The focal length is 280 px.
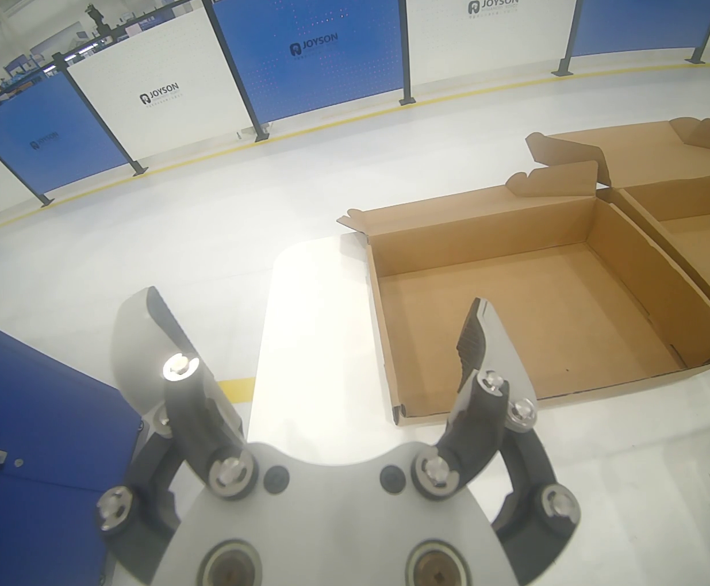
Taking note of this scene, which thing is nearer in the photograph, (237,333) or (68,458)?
(68,458)

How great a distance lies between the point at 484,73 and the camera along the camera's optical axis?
257.6 centimetres

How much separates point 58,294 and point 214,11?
248.6 centimetres

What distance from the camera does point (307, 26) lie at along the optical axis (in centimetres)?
212.1

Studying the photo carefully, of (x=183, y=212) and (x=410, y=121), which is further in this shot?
(x=410, y=121)

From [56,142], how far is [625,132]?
431.7cm

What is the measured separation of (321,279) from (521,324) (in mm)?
280

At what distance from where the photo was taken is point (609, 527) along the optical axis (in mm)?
211

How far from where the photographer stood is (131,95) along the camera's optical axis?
230.3 cm

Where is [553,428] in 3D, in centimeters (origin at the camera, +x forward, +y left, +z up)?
(26.4, -19.0, -13.0)

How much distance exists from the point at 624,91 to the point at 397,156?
2.17m

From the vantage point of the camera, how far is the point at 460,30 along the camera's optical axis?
2243mm

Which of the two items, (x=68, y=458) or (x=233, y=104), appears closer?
(x=68, y=458)

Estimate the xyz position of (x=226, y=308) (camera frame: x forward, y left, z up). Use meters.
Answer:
(1.412, 0.678, -0.082)

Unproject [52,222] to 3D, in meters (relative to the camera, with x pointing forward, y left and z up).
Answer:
(2.548, 3.206, 0.747)

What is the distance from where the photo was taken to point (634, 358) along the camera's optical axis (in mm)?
287

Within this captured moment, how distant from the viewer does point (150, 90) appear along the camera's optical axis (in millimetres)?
2303

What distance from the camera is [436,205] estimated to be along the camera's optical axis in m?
0.42

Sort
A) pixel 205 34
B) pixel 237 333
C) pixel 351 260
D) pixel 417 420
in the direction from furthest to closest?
pixel 205 34
pixel 237 333
pixel 351 260
pixel 417 420

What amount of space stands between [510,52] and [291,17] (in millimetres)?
1981

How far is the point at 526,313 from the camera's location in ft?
1.12

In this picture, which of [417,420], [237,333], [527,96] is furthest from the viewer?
[527,96]

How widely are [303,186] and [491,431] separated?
218.2 centimetres
